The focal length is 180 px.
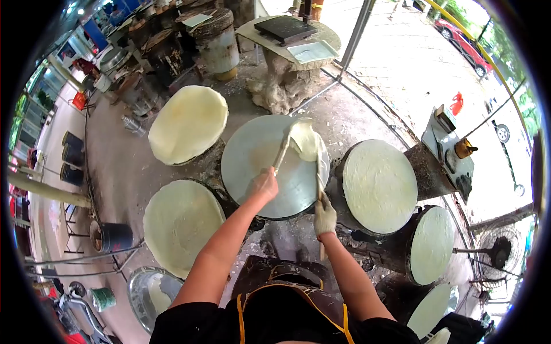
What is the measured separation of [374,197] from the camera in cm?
60.7

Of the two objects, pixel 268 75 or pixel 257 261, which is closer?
pixel 257 261

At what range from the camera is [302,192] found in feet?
2.00

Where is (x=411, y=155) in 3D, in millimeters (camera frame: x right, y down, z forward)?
(851, -125, 876)

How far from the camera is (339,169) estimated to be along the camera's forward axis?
0.64 meters

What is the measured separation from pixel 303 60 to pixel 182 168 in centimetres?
138.0

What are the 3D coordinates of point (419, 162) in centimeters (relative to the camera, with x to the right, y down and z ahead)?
(81.2, -7.0, 75.7)

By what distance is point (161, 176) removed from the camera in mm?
1454

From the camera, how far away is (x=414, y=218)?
631 millimetres

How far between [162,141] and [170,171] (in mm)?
1047

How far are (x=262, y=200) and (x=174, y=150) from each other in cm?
43.2

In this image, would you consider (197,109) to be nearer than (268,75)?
Yes

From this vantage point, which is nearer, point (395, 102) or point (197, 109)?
point (197, 109)

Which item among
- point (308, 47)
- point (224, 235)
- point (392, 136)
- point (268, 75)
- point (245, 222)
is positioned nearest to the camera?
point (224, 235)

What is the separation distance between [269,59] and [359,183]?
3.777 ft

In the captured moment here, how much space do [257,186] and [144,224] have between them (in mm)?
523

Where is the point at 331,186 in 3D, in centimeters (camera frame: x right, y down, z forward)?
(27.6, 6.0, 87.3)

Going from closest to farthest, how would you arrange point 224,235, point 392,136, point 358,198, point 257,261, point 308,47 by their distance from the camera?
1. point 224,235
2. point 358,198
3. point 257,261
4. point 308,47
5. point 392,136

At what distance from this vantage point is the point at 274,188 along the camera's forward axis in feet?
1.66

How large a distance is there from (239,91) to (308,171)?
4.958ft

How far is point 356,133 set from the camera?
162.4cm

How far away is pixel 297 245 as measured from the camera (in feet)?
4.38

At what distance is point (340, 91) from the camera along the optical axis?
1.75 meters
